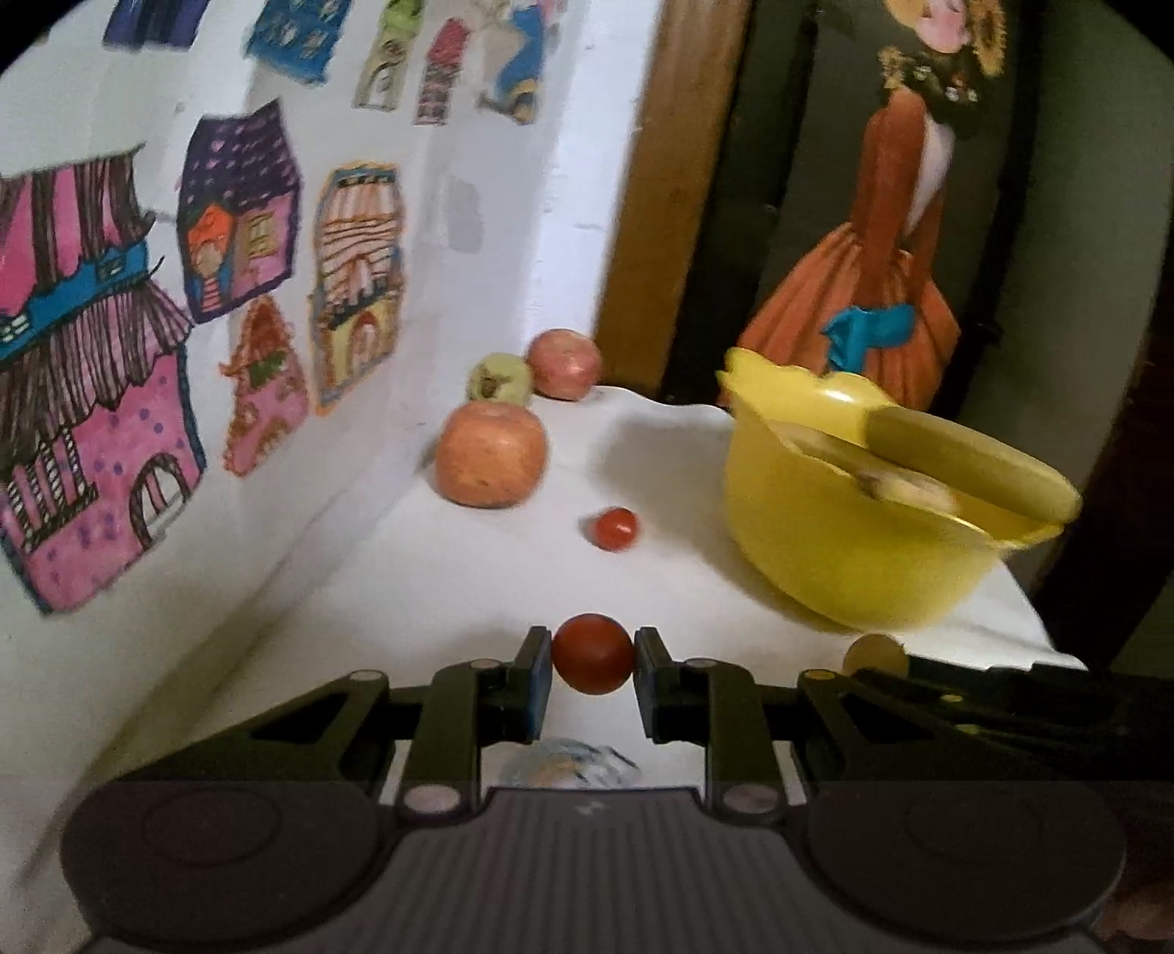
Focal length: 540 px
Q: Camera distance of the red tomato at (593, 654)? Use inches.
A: 5.9 in
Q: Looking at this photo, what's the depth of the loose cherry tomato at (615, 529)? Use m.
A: 0.297 m
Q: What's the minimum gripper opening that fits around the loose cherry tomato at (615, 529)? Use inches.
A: 1.1 in
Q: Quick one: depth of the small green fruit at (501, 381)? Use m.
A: 0.399 m
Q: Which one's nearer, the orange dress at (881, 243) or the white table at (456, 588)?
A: The white table
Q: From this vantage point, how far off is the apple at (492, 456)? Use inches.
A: 11.5 in
